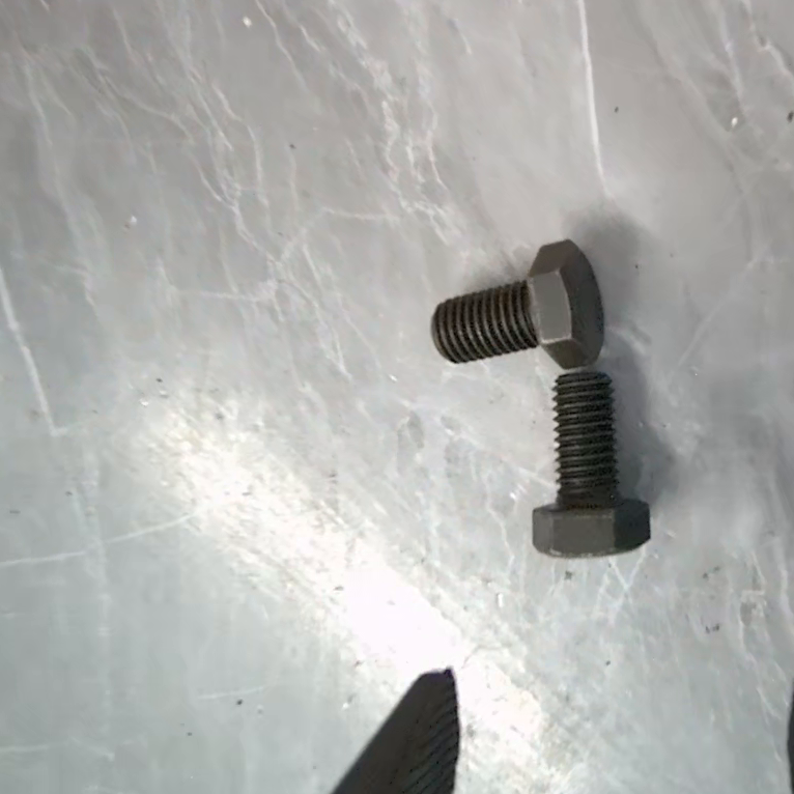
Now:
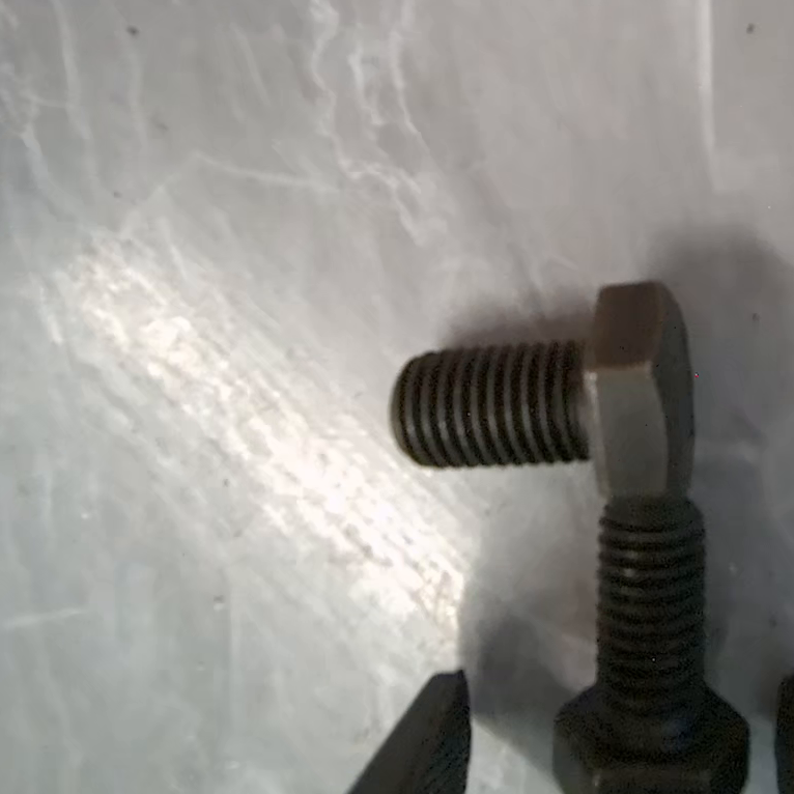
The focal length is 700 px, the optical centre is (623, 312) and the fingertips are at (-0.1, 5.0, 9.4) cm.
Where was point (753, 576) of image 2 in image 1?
[653, 429]
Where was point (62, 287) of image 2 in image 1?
[248, 290]
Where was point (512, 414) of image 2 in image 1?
[496, 323]
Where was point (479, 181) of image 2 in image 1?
[477, 206]
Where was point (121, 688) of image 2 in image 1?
[272, 544]
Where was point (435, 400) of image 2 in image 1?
[455, 320]
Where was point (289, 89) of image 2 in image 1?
[374, 168]
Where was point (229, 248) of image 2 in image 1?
[341, 258]
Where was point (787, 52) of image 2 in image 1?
[637, 119]
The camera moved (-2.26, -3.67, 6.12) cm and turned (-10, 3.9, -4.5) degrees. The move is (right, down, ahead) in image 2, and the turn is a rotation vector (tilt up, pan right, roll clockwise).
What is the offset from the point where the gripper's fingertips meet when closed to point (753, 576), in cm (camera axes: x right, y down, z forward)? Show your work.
Same point in image 1: (653, 429)
Lens distortion: small
With the camera's turn undone = (653, 429) rotated by (10, -3.9, 4.5) degrees = (601, 306)
Disparity in y = 306 - 576 = -270 px
Pixels from centre = 306 - 312 = -6 px
Depth = (focal length * move down - pixels from centre * move ahead) / disparity = (700 * (-3.67) - (-6) * 6.12) / (-270) = (-2569 - (-36.72)) / (-270) = -2532.28 / (-270) = 9.4 cm
Right of the camera: about 1.7 cm
Down from the camera: about 3.3 cm
Offset = (right, down, depth) - fingertips = (1.7, 3.3, 9.4) - (-0.1, 5.0, 9.4) = (1.8, -1.7, 0.0) cm
Would closing now pinch that exact spot? maybe
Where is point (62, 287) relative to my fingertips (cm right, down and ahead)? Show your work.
Same point in image 1: (248, 290)
Lens distortion: small
With the camera's turn undone = (248, 290) rotated by (10, -3.9, 4.5) degrees = (182, 129)
Disparity in y = 129 - 287 = -158 px
Pixels from centre = 129 - 312 = -183 px
Depth = (focal length * move down - pixels from centre * move ahead) / disparity = (700 * (-3.67) - (-183) * 6.12) / (-158) = (-2569 - (-1119.96)) / (-158) = -1449.04 / (-158) = 9.2 cm
Right of the camera = (x - centre x) * depth / focal length = (62 - 623) * 9.2 / 700 = -7.4 cm
Down from the camera = (y - centre y) * depth / focal length = (287 - 312) * 9.2 / 700 = -0.3 cm
Offset = (right, down, depth) - fingertips = (-7.4, -0.3, 9.2) - (-0.1, 5.0, 9.4) = (-7.3, -5.3, -0.2) cm
Would closing now pinch that exact spot? no
